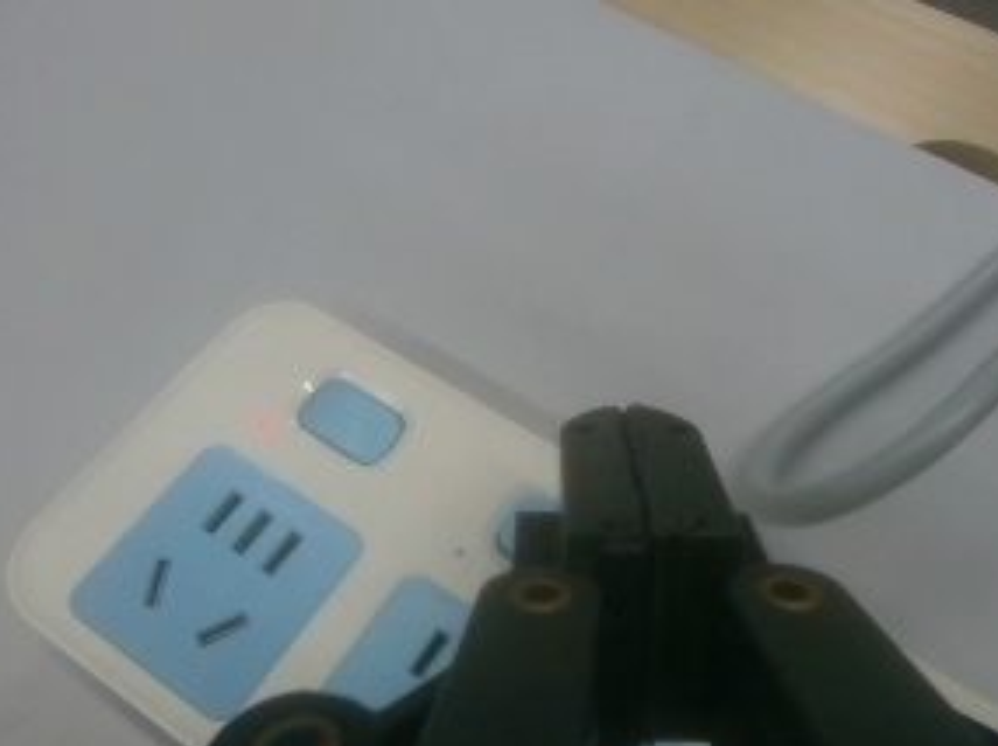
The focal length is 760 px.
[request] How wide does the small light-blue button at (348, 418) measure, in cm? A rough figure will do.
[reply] In reality, the small light-blue button at (348, 418) is 1 cm wide.
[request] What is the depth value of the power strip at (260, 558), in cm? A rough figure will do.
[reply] In camera coordinates, the power strip at (260, 558) has a depth of 12 cm.
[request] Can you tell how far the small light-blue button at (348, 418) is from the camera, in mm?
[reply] The small light-blue button at (348, 418) appears at a camera distance of 135 mm.
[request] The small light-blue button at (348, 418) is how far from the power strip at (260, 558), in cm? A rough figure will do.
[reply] The segment joining the power strip at (260, 558) and the small light-blue button at (348, 418) has a length of 3 cm.
